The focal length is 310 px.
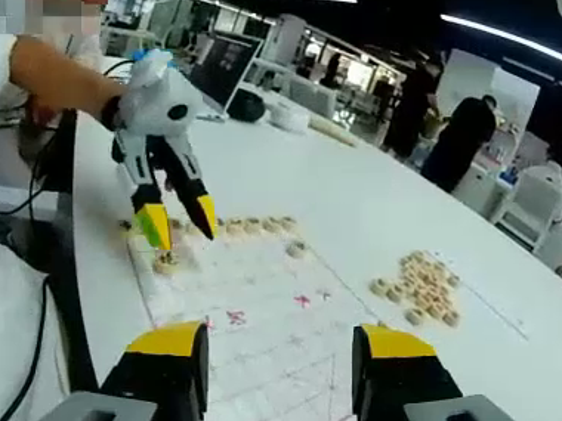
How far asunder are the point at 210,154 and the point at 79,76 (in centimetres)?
34.4

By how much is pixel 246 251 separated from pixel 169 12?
5643mm

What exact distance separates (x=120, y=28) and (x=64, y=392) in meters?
5.600

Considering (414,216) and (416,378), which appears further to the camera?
(414,216)

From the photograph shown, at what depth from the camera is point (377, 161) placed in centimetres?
110.2

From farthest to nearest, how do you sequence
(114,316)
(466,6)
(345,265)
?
(466,6) → (345,265) → (114,316)

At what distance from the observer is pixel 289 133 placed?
101.4 centimetres

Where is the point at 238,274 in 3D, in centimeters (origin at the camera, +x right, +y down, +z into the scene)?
(-4.8, 7.4, 35.4)

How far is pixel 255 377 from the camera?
0.796 ft

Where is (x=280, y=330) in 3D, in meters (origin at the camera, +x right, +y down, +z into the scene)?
(-0.001, 0.122, 0.301)

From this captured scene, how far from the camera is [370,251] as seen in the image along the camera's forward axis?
506mm

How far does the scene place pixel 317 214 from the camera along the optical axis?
22.05 inches

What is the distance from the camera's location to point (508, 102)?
3169 mm

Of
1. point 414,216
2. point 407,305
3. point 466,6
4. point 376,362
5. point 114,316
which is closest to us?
point 376,362

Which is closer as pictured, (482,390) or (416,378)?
(416,378)

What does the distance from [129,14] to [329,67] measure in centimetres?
364.8

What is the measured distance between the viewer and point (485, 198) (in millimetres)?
2756

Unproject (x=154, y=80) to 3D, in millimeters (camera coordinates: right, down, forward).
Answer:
(-123, -124, 266)

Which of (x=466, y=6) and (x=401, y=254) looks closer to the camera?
(x=401, y=254)

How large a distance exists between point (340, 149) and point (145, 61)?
2.868ft

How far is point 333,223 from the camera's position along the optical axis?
0.552 metres

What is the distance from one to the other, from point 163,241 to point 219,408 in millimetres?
160

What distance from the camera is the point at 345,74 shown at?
4699 millimetres
